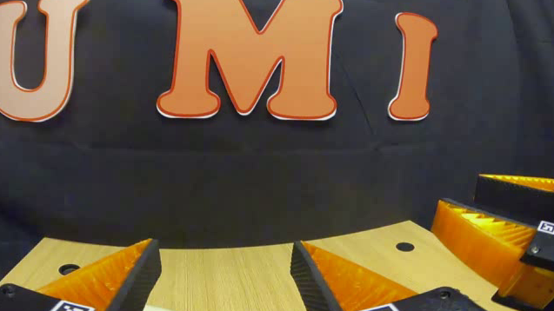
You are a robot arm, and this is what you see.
[request] Depth to the point at (90, 241), please.
[reply] approximately 602 mm
[request] Depth to the wooden table located at (231, 277), please.
[reply] approximately 612 mm
[request] Depth to the point at (12, 9), please.
[reply] approximately 321 mm
[request] Depth to the point at (249, 219), please.
[reply] approximately 684 mm
[request] Depth to the point at (343, 80), please.
[reply] approximately 602 mm
